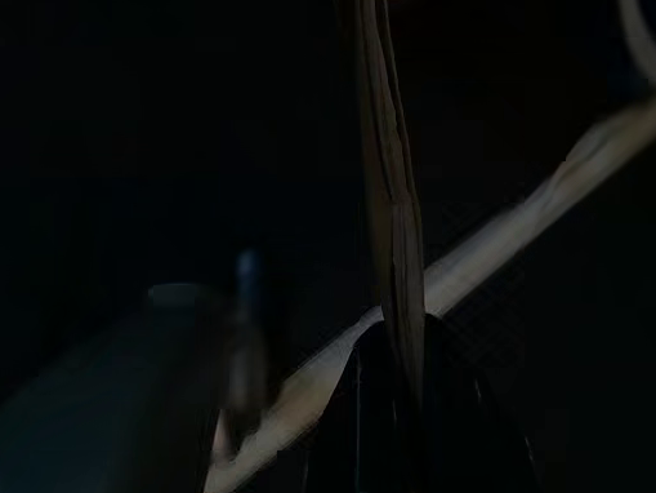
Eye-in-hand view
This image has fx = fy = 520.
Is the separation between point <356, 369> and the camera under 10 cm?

Yep.

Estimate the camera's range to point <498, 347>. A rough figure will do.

About 61 cm.

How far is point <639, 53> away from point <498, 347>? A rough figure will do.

About 36 cm.

